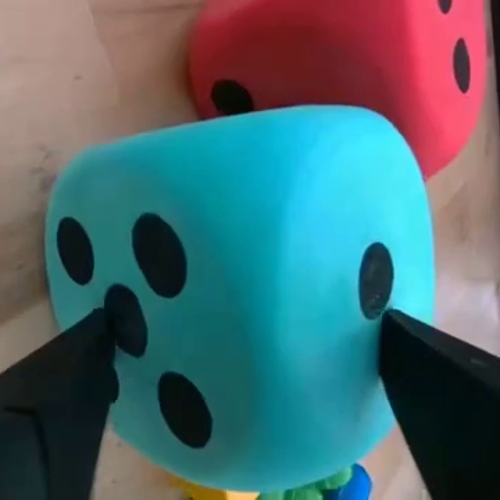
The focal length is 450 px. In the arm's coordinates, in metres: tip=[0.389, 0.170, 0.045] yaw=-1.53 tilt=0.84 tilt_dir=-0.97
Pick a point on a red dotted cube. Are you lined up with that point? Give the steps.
Red dotted cube: pixel (343, 63)
Spot straight below the gripper: (249, 327)
Offset right in the image ≈ 0.037 m
Offset up in the image ≈ 0.077 m
Image right, in the arm's axes = (cos(yaw), sin(yaw)) = (cos(-1.53), sin(-1.53)) = (0.041, -0.999)
Image up, in the arm's axes = (-sin(yaw), cos(yaw)) = (0.999, 0.041)
Move = offset right × image right + offset up × image up = 0.037 × (0.041, -0.999) + 0.077 × (0.999, 0.041) = (0.078, -0.034) m
Goal = tip + move = (0.389, 0.170) + (0.078, -0.034) = (0.467, 0.136) m
Length of the move = √(0.078² + (-0.034)²) = 0.085 m
Lined up (within 0.02 m)? 0.085 ≥ 0.02, so no
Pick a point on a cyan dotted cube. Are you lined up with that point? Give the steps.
Cyan dotted cube: pixel (260, 279)
Spot straight below the gripper: (249, 327)
Offset right in the image ≈ -0.022 m (measured parallel to the ground, though from here the point appears right of the landing spot)
Offset up in the image ≈ 0.012 m
Image right, in the arm's axes = (cos(yaw), sin(yaw)) = (cos(-1.53), sin(-1.53)) = (0.041, -0.999)
Image up, in the arm's axes = (-sin(yaw), cos(yaw)) = (0.999, 0.041)
Move = offset right × image right + offset up × image up = -0.022 × (0.041, -0.999) + 0.012 × (0.999, 0.041) = (0.011, 0.022) m
Goal = tip + move = (0.389, 0.170) + (0.011, 0.022) = (0.400, 0.192) m
Length of the move = √(0.011² + 0.022²) = 0.025 m
Lined up (within 0.02 m)? 0.025 ≥ 0.02, so no
